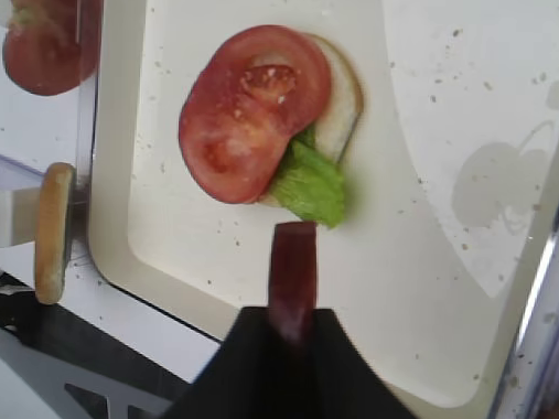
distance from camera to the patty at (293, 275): 0.111 meters
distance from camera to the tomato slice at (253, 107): 0.260 meters
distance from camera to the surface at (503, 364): 0.246 meters
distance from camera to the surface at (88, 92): 0.321 meters
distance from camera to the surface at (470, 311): 0.250 meters
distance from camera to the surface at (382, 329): 0.276 meters
